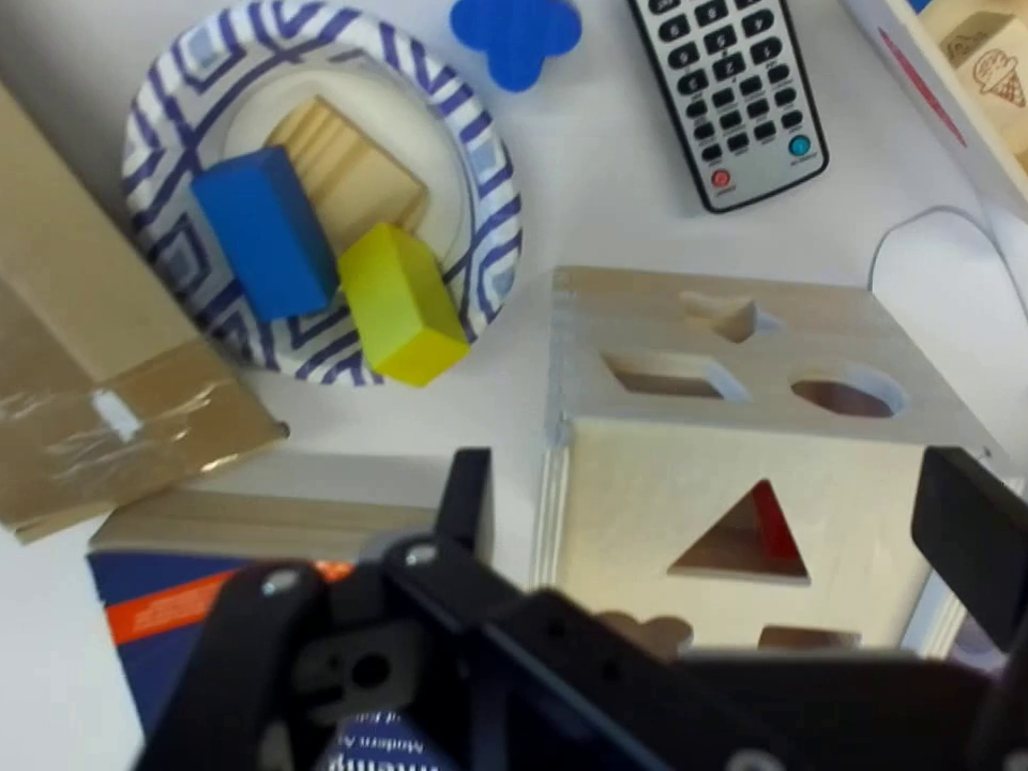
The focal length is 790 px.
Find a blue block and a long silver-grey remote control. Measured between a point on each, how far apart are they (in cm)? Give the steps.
Blue block: at (250, 194), depth: about 28.4 cm
Long silver-grey remote control: at (721, 41), depth: about 27.4 cm
Offset in the image plane: about 17.6 cm
Depth offset = 28.4 - 27.4 = 1.0 cm
Straight-line distance = sqrt(offset in the image plane^2 + depth offset^2) = sqrt(17.6^2 + 1.0^2) = 17.6 cm
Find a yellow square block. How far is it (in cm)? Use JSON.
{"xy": [411, 335], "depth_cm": 28.3}
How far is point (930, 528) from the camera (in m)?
0.157
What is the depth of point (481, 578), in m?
0.110
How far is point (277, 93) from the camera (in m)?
0.297
